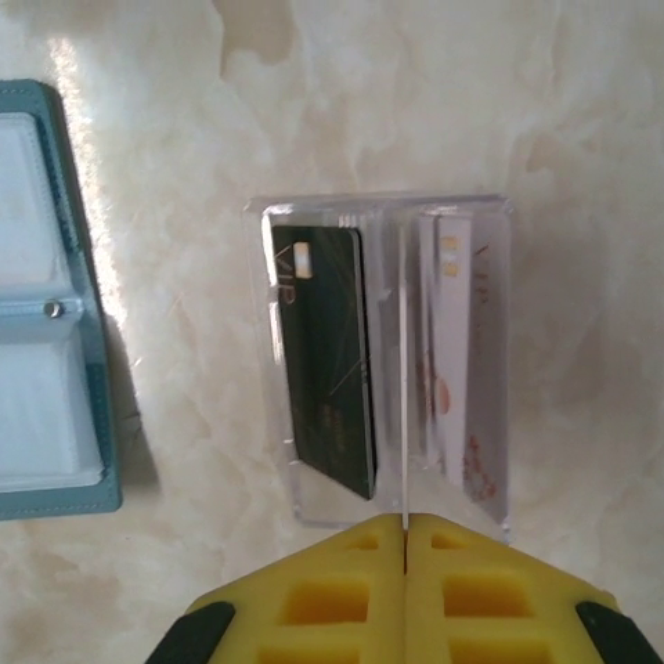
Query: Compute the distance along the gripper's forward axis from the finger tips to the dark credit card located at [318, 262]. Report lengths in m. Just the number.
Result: 0.091
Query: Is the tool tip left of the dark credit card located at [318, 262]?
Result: No.
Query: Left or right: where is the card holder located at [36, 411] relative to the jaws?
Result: left
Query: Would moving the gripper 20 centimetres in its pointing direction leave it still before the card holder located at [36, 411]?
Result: No.
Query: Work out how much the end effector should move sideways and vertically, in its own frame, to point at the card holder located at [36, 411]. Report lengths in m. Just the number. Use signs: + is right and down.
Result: (-0.131, 0.035)
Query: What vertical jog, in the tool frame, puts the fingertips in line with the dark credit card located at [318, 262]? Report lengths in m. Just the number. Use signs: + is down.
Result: -0.021
